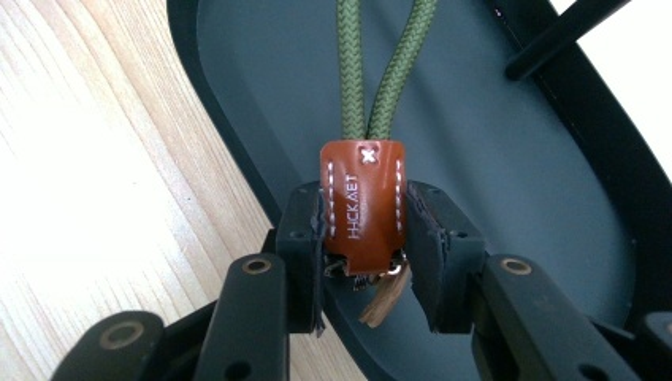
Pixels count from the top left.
### Can you tell how far the spot at pixel (346, 311) is from the camera?
Options: 343 mm | 168 mm
168 mm

### Estimate depth: the dark oval tray at pixel (507, 191).
Options: 103 mm | 61 mm | 174 mm
174 mm

### Compute the norm of the vector from the dark oval tray at pixel (507, 191) to the spot at pixel (628, 140).
Options: 27 mm | 102 mm | 52 mm | 14 mm
52 mm

### I want to know how far the spot at pixel (555, 332) is from the spot at pixel (346, 311).
Options: 126 mm | 83 mm
126 mm

### Which of these two is further from the camera: the spot at pixel (403, 238), the spot at pixel (628, 140)?
Options: the spot at pixel (403, 238) | the spot at pixel (628, 140)
the spot at pixel (628, 140)

### Which has the lower depth value, the spot at pixel (278, 51) or the spot at pixel (555, 332)?
Options: the spot at pixel (555, 332) | the spot at pixel (278, 51)
the spot at pixel (555, 332)

### Along the viewing direction, how far away is the spot at pixel (38, 256)?
Options: 321 mm | 183 mm | 104 mm
183 mm

